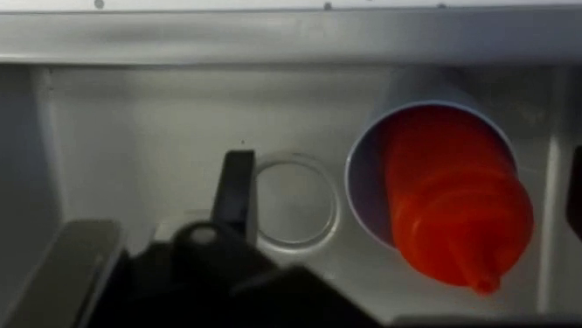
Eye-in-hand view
Prompt: Quick one: depth of the spot at pixel (460, 316)?
Response: 265 millimetres

Prompt: Is the camera more than 400 millimetres away from the pale-blue cup @ (368, 187)? (yes/no)
Response: no

Prompt: Judging from the image, how far is the spot at pixel (459, 23) from the silver sink @ (292, 37)?
Response: 43 millimetres

Prompt: What's the difference between how far the spot at pixel (223, 135) is and how far the silver sink @ (292, 37) is from the camera?
Response: 90 millimetres

Prompt: closest to cam between the red bottle @ (454, 196) and the spot at pixel (187, 138)?
Response: the red bottle @ (454, 196)

Prompt: Could you estimate how far the spot at pixel (538, 3) is from the camera?
Response: 154 millimetres

Prompt: depth check: the spot at pixel (490, 8) vs the spot at pixel (557, 324), which is farther
Response: the spot at pixel (490, 8)

Prompt: how far away is the spot at pixel (459, 23) from the camera in this shot
Response: 157 millimetres

